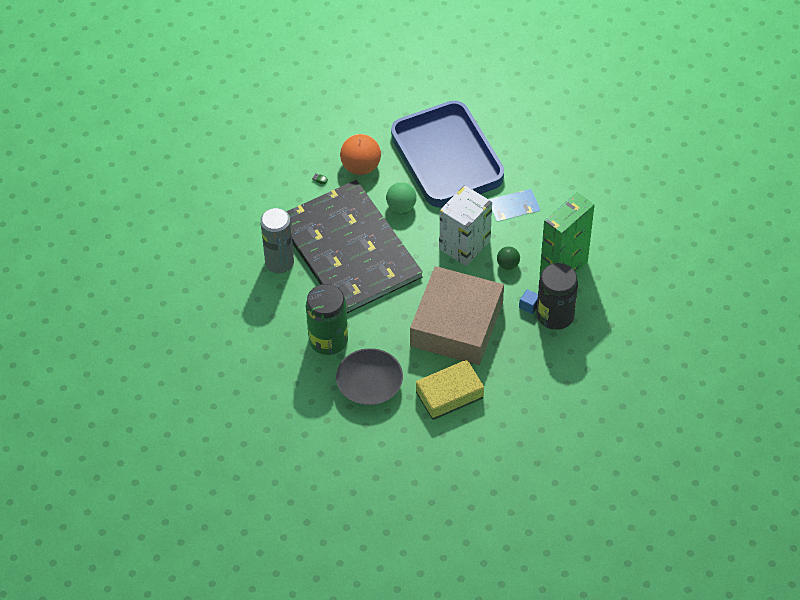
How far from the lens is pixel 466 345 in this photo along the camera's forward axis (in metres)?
3.37

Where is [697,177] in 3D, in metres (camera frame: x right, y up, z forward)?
(0.561, 0.231, 3.640)

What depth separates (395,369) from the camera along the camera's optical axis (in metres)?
3.38

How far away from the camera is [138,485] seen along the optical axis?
3.27 meters

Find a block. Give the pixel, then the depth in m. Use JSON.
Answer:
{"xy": [528, 301], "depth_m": 3.447}

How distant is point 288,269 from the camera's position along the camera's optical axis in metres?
3.52

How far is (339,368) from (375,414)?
0.10 meters

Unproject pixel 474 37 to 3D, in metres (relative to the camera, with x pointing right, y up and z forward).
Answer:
(0.149, 0.524, 3.850)

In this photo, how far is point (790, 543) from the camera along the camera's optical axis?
10.486 ft

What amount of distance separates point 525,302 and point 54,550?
930 millimetres

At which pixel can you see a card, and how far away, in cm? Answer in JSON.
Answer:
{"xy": [514, 205], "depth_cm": 360.6}

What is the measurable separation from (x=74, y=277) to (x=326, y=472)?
2.047 ft

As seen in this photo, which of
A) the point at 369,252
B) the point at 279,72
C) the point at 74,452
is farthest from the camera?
the point at 279,72

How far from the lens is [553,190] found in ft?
11.90

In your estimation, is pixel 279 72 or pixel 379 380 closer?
pixel 379 380

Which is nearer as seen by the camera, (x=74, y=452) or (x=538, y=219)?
(x=74, y=452)

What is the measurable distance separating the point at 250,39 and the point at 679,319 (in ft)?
3.45

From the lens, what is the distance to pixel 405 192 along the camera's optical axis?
355.8cm

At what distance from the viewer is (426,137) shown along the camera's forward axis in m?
3.70
